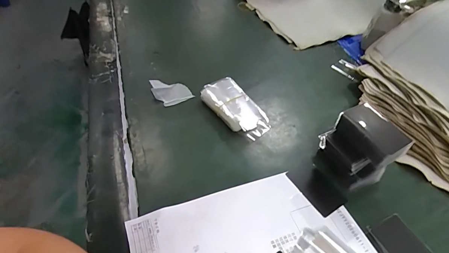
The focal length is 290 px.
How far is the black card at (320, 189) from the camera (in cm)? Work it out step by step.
Edge pixels: (296, 166), (336, 209)
Real size: about 9.1 cm
Size in pixels = sqrt((336 - 296)^2 + (209 - 166)^2) = 59 px
Distance = focal length * real size / size in pixels = 290 * 9.1 / 59 = 44.7 cm
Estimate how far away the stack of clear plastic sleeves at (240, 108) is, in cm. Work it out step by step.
Edge pixels: (211, 83), (261, 135)
Real size: about 13.1 cm
Size in pixels = sqrt((261 - 211)^2 + (135 - 83)^2) = 72 px
Distance = focal length * real size / size in pixels = 290 * 13.1 / 72 = 52.8 cm
